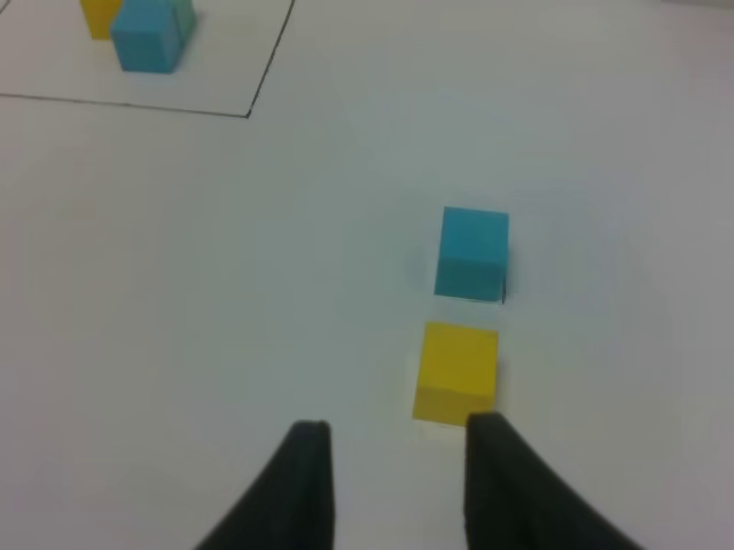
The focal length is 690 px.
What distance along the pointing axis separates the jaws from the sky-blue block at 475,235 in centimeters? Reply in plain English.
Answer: The sky-blue block at 475,235: 29.8 cm.
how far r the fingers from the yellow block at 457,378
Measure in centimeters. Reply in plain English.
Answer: The yellow block at 457,378 is 24.6 cm away.
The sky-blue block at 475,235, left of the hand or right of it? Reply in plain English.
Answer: Right!
